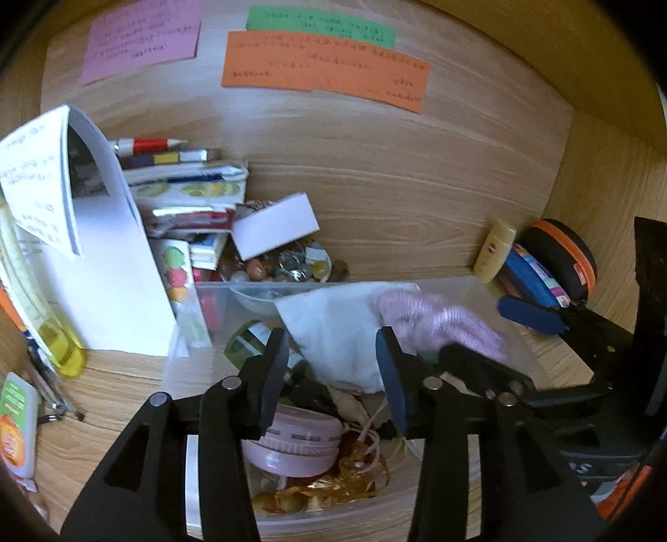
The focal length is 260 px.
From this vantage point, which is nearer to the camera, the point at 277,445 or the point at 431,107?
the point at 277,445

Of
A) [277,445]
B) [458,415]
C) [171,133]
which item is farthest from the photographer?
[171,133]

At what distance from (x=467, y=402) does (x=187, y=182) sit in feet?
0.663

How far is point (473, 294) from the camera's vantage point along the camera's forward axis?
223mm

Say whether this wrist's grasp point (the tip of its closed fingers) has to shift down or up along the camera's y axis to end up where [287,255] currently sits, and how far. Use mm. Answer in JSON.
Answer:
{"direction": "up", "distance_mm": 48}

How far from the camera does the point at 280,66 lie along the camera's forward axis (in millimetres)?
175

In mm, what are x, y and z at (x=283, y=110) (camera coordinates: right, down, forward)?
(-48, -149, 203)

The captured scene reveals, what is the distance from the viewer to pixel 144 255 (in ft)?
0.426

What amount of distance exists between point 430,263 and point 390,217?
109 mm

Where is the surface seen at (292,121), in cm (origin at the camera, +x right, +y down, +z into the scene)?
(-4.0, -14.1, 21.1)

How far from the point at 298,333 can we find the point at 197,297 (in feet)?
0.263

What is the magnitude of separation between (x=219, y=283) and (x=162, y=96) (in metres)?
0.190

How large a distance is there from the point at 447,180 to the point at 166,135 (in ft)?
1.049

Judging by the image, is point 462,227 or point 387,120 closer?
point 387,120

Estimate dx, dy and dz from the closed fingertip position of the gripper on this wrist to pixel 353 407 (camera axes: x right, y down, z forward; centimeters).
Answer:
(1.3, 5.8, 2.7)

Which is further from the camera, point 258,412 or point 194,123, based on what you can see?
point 194,123

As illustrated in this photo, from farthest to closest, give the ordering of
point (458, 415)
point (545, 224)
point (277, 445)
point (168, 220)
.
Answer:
point (545, 224) > point (168, 220) > point (277, 445) > point (458, 415)

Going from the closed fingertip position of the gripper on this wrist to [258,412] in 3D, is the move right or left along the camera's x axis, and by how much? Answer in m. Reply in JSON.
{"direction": "left", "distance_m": 0.024}

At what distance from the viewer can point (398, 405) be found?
0.078 meters

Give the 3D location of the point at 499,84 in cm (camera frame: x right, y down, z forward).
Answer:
(20.7, -23.5, 20.9)

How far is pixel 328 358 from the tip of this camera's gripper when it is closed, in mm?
40

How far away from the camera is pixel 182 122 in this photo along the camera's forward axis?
182 millimetres

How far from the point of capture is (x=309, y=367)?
6.92 inches

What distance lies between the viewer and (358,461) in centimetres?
11.7

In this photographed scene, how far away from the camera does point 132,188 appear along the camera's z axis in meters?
0.134

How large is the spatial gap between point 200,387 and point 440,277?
325 millimetres

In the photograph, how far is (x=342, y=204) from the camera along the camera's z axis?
277mm
